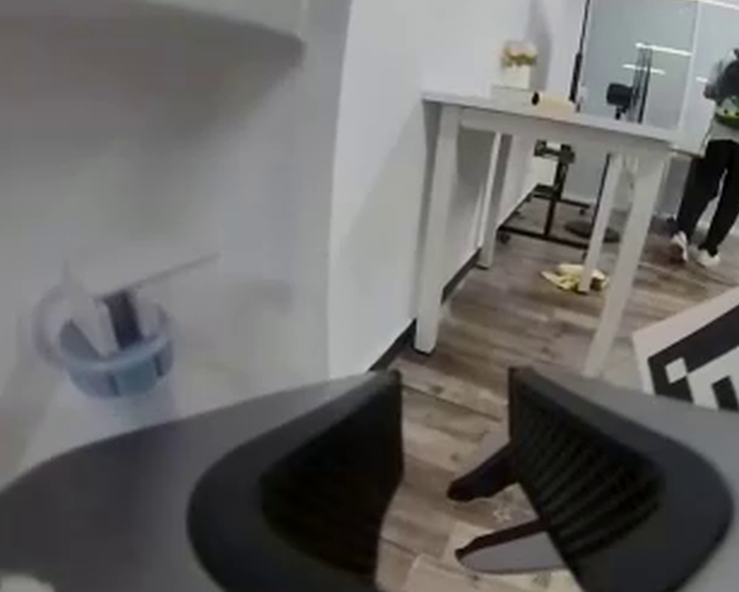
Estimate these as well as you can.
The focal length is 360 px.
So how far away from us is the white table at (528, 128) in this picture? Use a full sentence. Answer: The picture puts the white table at (528, 128) at a depth of 666mm.
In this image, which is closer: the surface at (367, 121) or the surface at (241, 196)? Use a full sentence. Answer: Weighing the surface at (367, 121) against the surface at (241, 196) for camera distance, the nearer is the surface at (241, 196).
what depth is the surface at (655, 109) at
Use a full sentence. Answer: Seen from the camera, the surface at (655, 109) lies at a depth of 2377mm.
